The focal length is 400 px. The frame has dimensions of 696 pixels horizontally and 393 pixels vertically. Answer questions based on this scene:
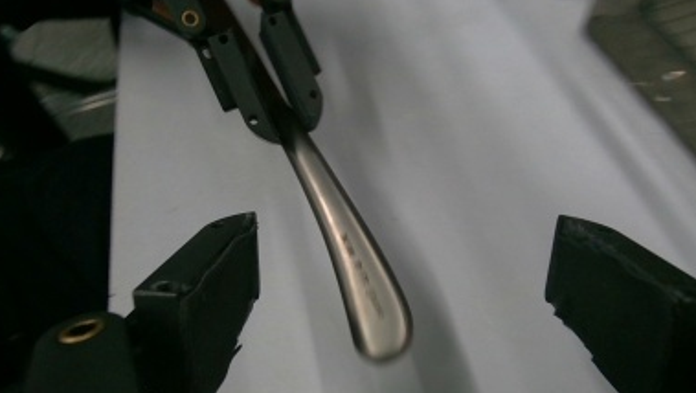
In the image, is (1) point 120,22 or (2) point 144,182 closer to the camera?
(2) point 144,182

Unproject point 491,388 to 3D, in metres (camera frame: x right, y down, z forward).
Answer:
(0.051, 0.068, 0.138)

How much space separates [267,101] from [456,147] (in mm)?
93

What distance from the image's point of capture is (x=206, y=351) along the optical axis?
0.226 ft

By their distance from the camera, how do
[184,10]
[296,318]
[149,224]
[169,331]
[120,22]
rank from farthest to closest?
[120,22] > [149,224] > [296,318] > [184,10] > [169,331]

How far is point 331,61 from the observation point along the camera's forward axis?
236 millimetres

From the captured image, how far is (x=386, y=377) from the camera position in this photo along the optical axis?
0.477 ft

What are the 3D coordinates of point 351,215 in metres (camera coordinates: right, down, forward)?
(0.001, 0.007, 0.134)

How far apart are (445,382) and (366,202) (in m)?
0.082

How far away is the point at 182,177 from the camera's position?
8.19 inches

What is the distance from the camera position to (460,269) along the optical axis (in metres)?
0.162

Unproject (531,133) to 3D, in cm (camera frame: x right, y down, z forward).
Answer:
(8.9, -3.1, 19.0)

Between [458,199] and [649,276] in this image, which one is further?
[458,199]

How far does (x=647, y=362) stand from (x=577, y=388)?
0.083 metres

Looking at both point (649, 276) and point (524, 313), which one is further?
point (524, 313)

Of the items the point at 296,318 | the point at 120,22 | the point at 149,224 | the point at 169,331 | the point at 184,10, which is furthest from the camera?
the point at 120,22

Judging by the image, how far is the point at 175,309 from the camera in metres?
0.062

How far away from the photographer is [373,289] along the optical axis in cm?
11.8

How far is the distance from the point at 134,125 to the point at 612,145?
0.250 meters

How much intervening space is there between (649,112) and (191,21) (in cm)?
20.3

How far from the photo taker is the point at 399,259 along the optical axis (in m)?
0.168

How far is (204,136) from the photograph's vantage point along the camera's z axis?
22.0 centimetres

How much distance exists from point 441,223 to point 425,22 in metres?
0.135
